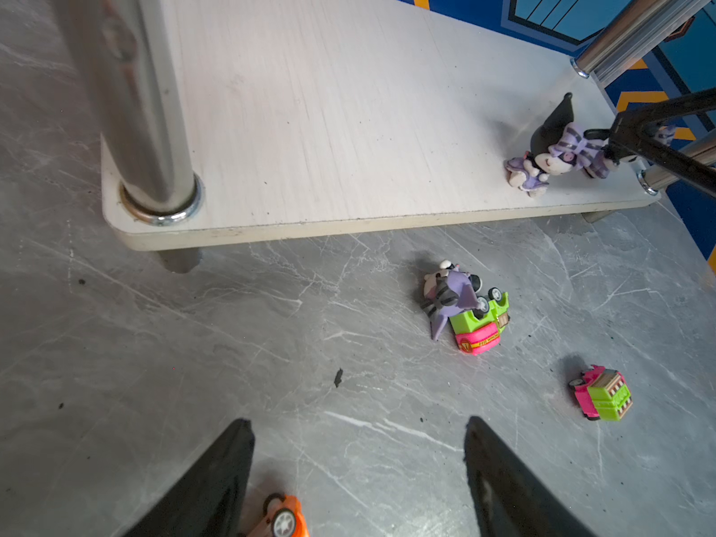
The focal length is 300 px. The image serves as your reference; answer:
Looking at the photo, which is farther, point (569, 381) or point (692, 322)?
point (692, 322)

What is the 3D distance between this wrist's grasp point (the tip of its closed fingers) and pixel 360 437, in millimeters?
108

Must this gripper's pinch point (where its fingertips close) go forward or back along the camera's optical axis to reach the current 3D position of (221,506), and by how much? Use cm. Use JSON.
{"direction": "back", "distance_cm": 2.0}

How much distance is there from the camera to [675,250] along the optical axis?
0.456 m

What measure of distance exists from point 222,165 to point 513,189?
0.207 meters

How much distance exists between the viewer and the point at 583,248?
36.0 cm

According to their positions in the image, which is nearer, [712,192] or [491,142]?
[712,192]

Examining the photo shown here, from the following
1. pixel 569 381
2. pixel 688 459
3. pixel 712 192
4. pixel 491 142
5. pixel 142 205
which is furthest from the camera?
pixel 688 459

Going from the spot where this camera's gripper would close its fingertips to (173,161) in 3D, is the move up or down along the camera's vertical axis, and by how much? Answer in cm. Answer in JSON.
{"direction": "up", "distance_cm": 8.5}

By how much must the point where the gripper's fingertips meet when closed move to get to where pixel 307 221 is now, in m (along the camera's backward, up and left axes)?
(-0.058, 0.072, 0.025)

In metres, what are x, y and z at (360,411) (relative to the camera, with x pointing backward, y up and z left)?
(-0.196, -0.086, -0.001)

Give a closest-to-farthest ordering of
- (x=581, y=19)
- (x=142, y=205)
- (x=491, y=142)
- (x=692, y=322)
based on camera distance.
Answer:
(x=142, y=205) → (x=491, y=142) → (x=692, y=322) → (x=581, y=19)

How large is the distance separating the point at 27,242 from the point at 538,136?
31.4cm

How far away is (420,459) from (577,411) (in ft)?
0.548

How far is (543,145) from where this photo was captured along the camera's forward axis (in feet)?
0.679

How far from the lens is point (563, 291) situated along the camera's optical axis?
31.7 cm

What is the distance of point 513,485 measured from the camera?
69mm

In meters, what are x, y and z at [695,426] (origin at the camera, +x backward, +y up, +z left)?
(-0.326, -0.159, -0.364)

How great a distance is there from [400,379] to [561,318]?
197 millimetres

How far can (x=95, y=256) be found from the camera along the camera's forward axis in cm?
16.8

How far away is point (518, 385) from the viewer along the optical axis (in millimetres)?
253

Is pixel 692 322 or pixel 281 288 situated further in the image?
pixel 692 322

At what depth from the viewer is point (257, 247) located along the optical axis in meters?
0.205

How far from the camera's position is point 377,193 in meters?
0.177

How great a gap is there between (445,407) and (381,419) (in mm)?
52

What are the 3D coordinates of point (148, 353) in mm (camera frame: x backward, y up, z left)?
(-163, -43, 113)

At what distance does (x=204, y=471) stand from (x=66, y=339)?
13.8 centimetres
